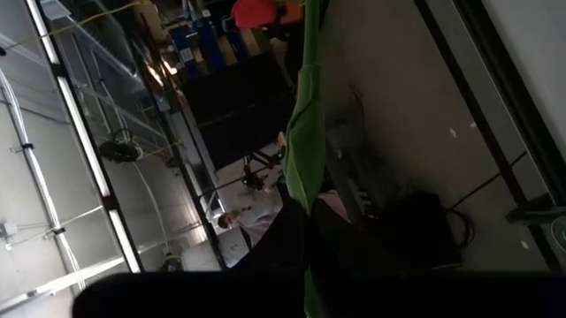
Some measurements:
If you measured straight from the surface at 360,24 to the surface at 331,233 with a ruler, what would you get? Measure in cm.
254.4 cm.
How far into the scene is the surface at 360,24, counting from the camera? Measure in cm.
228.2 cm.
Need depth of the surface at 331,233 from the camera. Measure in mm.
77 mm.
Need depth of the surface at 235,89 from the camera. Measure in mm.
4568 mm.
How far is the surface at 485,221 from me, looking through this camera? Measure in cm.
183.1 cm.
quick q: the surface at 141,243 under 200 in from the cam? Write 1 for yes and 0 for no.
1
